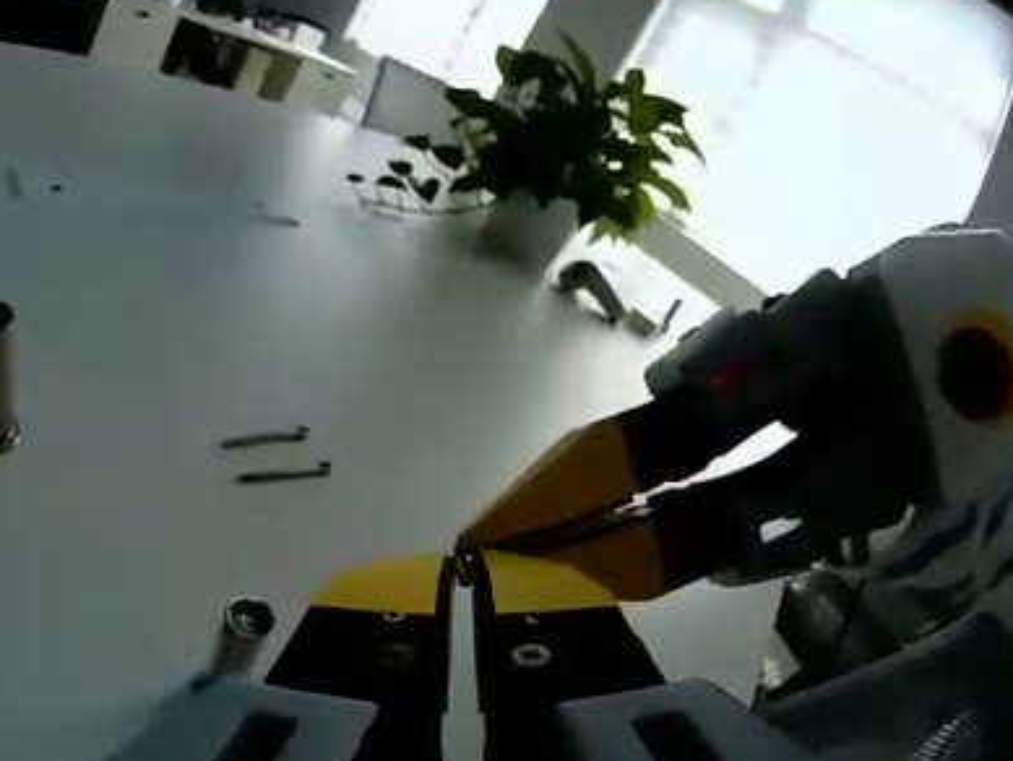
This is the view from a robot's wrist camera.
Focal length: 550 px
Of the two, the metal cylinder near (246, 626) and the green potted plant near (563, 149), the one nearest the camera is the metal cylinder.
